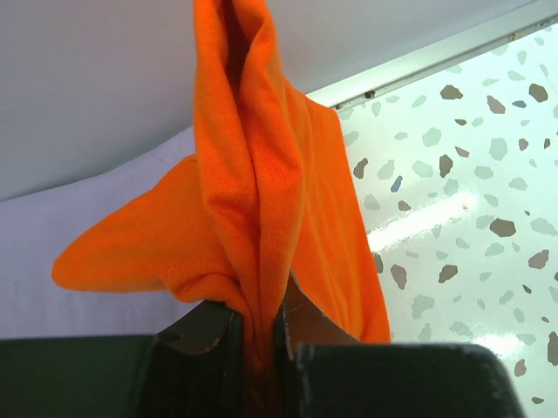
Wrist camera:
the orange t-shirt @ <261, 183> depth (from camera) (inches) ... 3.5
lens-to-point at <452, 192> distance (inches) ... 11.4
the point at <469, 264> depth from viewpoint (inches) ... 11.0
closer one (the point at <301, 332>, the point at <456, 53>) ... point at <301, 332>
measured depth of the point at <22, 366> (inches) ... 1.2
